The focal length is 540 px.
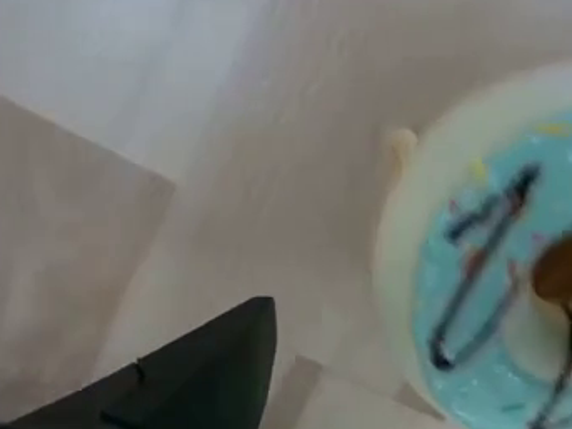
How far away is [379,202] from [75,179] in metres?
0.069

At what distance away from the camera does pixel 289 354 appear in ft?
0.451

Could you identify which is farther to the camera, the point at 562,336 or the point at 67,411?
the point at 562,336

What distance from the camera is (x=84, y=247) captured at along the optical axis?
0.446 ft

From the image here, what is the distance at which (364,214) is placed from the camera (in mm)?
124

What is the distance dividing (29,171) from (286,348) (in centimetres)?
7.1

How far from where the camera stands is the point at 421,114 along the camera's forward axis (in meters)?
0.115

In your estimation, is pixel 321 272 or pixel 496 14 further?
pixel 321 272

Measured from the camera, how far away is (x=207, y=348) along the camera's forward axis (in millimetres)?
83

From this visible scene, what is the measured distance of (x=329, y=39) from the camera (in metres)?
0.114

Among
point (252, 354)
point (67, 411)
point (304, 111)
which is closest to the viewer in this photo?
point (67, 411)

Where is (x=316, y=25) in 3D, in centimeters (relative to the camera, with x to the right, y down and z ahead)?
(0.7, -3.9, 11.3)

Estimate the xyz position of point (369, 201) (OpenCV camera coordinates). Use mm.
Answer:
(19, -3, 123)

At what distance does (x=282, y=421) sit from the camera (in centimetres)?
14.4

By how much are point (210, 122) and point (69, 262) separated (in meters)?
0.049

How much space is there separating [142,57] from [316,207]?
0.159 feet

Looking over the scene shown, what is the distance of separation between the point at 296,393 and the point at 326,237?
0.044 metres

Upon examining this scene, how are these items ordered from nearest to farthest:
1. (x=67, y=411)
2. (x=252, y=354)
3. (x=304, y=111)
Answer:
(x=67, y=411), (x=252, y=354), (x=304, y=111)

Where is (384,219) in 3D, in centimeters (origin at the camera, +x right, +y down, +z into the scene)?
(2.0, 0.1, 10.9)

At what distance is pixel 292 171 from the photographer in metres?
0.123

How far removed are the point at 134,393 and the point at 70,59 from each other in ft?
0.264

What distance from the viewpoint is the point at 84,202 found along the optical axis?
0.435ft

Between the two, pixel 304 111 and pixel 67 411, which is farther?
pixel 304 111
